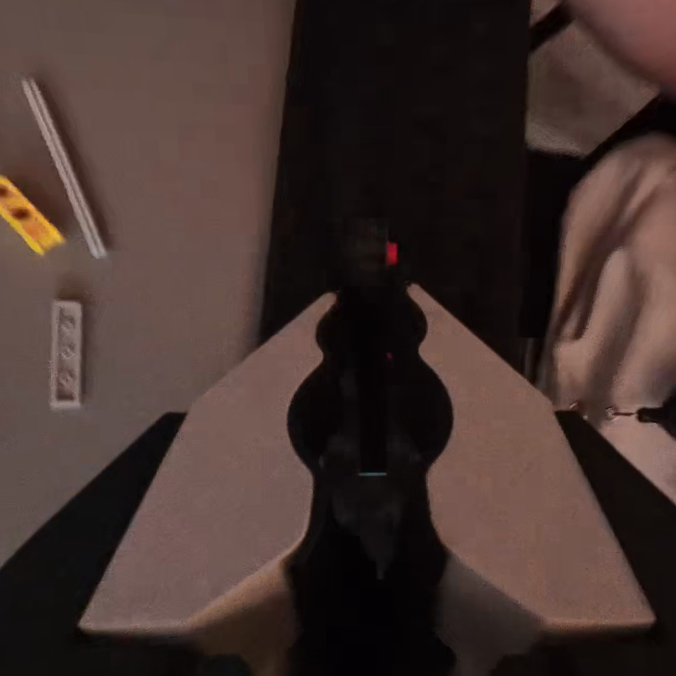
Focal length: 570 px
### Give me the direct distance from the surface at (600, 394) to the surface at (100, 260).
23.7 cm.

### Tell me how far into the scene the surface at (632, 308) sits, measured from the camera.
29.1 cm.

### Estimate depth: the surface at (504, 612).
6.4 cm.

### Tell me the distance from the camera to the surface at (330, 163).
20.6 cm.

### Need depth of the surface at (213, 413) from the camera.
9.7 cm.

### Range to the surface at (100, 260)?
19.0 cm.

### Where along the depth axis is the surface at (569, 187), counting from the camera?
36.5 cm.

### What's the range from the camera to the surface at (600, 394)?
28.4 cm.

